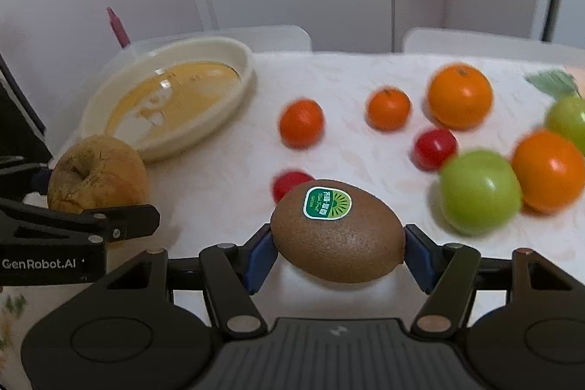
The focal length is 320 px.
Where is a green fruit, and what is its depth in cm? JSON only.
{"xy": [481, 191], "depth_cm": 16.5}
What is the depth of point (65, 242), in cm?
9.0
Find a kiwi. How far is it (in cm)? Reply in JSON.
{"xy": [336, 232], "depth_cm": 11.9}
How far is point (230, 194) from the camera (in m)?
0.228
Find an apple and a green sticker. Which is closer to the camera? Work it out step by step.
Apple: pixel (435, 146), depth ≈ 21.8 cm
Green sticker: pixel (322, 202), depth ≈ 12.8 cm
Comparison: 12.8 < 21.8
Closer: green sticker
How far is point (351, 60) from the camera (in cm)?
34.5
